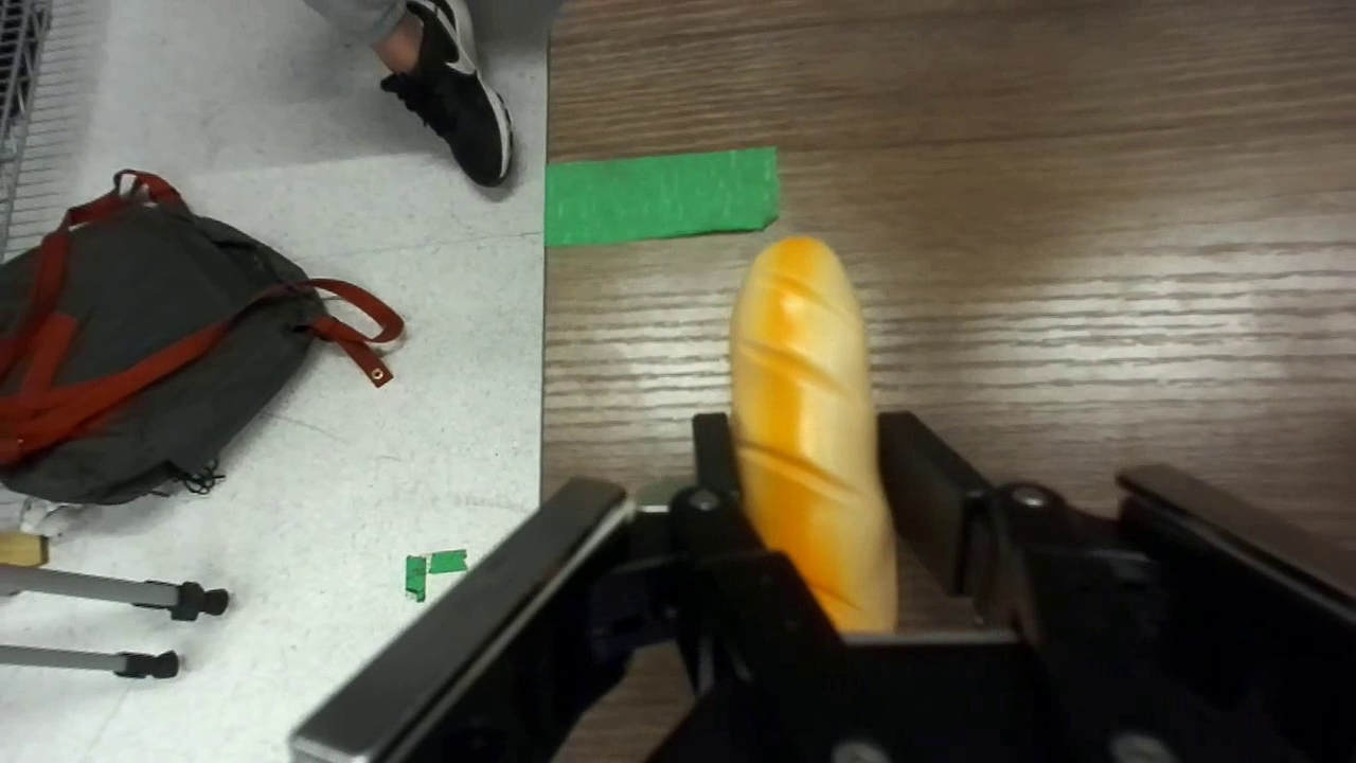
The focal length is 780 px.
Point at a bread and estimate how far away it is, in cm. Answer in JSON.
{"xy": [799, 391], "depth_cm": 14.9}
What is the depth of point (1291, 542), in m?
0.10
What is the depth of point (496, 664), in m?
0.09
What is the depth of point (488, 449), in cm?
93.3
